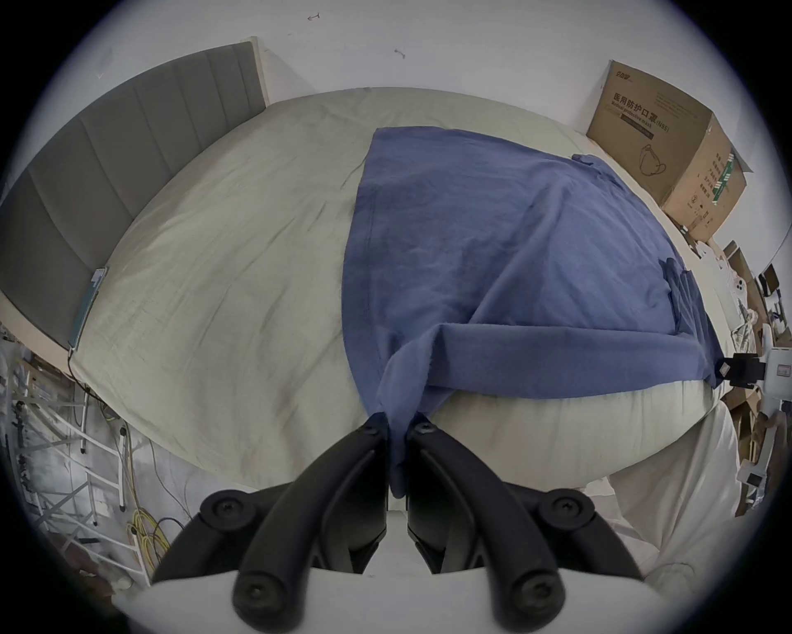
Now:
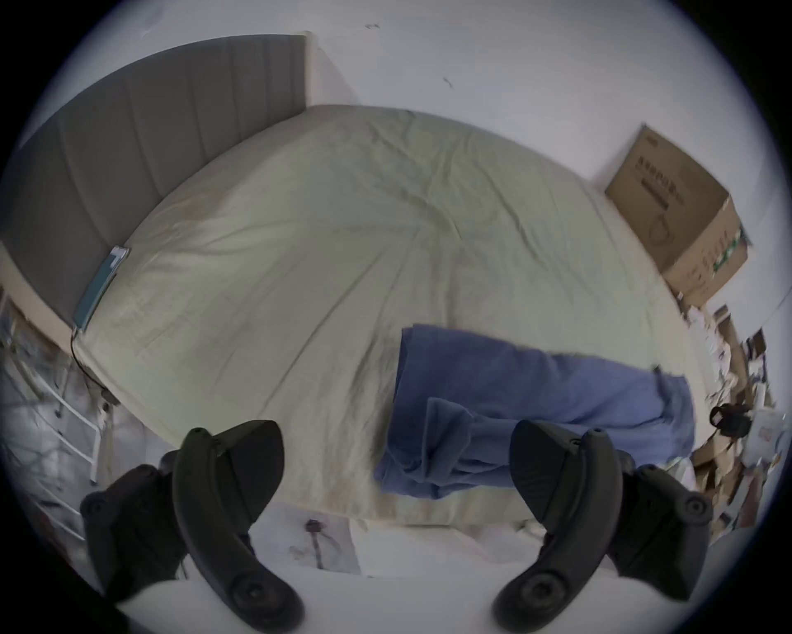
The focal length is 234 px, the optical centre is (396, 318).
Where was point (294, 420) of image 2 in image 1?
[217, 376]
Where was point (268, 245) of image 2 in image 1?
[211, 225]
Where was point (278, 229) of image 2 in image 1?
[220, 210]
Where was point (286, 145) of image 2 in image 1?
[241, 141]
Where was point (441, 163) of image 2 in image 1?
[388, 121]
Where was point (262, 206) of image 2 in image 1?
[211, 196]
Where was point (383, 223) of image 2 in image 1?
[314, 180]
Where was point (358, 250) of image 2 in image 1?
[286, 208]
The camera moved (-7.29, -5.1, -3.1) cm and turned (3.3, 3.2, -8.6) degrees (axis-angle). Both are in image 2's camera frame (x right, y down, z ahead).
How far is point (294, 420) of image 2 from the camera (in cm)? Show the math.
Match in image 1: (217, 376)
Lens distortion: too large to triangulate
Depth by eye ≈ 16.8 cm
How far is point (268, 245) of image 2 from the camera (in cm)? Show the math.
Match in image 1: (211, 225)
Lens distortion: too large to triangulate
Depth by eye ≈ 24.6 cm
